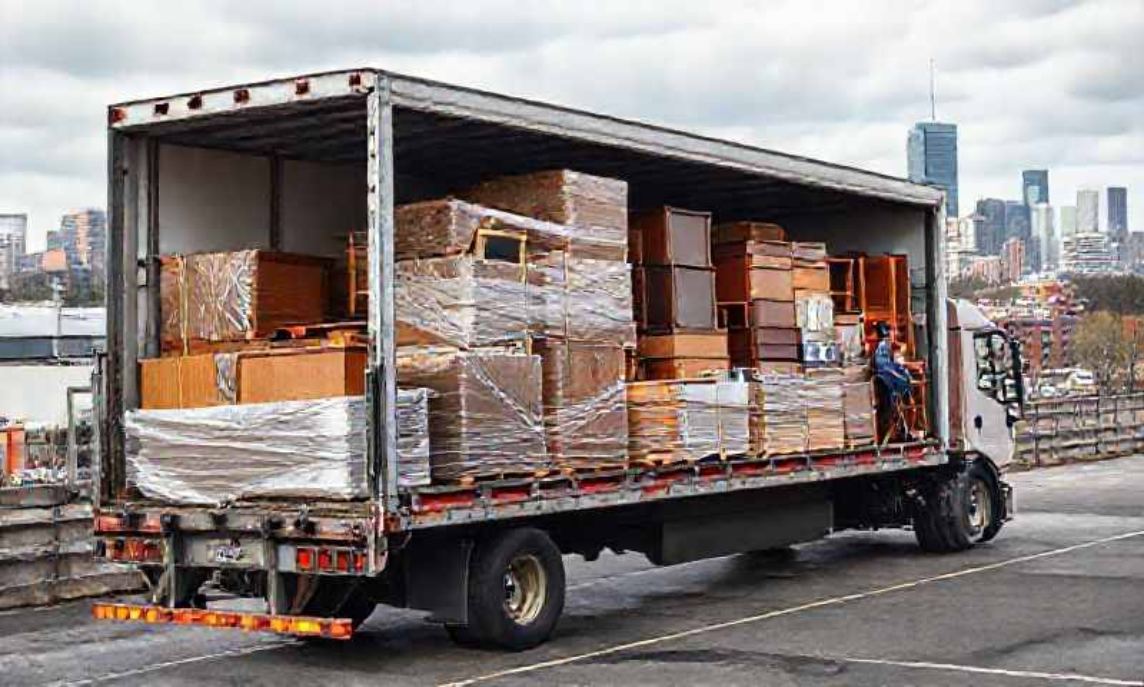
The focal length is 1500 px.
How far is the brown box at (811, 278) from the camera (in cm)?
1411.7
